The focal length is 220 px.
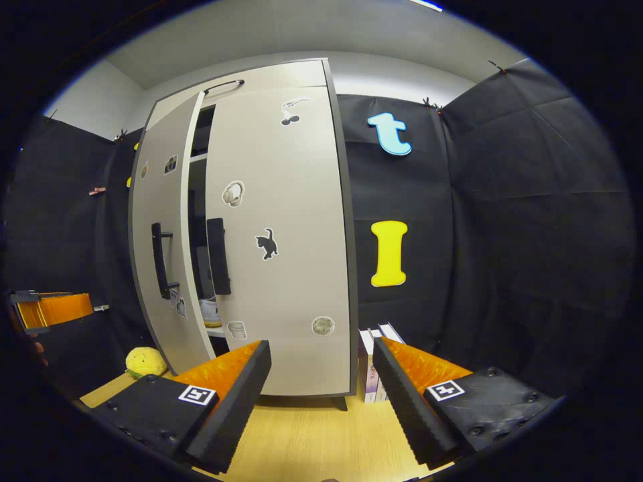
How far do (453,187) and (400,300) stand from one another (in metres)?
0.660

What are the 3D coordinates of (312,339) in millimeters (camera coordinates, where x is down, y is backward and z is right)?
(209, -363, -16)

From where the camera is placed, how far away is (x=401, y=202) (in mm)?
863

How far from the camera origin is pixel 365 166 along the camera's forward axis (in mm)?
852

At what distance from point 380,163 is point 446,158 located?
392mm

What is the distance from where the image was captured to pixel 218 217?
35.5cm

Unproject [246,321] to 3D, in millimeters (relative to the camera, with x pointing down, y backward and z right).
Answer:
(173, -360, -142)

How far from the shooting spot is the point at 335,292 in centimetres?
36.4

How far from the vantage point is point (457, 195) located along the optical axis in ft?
2.784

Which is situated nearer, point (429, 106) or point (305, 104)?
point (305, 104)

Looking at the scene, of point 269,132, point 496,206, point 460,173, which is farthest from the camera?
point 460,173

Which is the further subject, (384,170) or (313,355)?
(384,170)

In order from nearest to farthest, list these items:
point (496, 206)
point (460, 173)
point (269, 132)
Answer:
point (269, 132) → point (496, 206) → point (460, 173)

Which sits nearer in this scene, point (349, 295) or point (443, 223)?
point (349, 295)

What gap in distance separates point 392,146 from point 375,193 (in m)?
0.283

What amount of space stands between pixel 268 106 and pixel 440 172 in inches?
34.06

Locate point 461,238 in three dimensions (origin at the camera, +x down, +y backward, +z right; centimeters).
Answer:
(-1.7, -83.5, 64.4)

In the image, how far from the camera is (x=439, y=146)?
881mm

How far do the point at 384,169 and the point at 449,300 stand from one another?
764 millimetres

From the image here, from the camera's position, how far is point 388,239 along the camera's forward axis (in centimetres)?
85.7

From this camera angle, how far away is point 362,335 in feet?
1.771

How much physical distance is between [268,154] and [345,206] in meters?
0.179

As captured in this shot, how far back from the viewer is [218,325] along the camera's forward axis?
1.287 ft
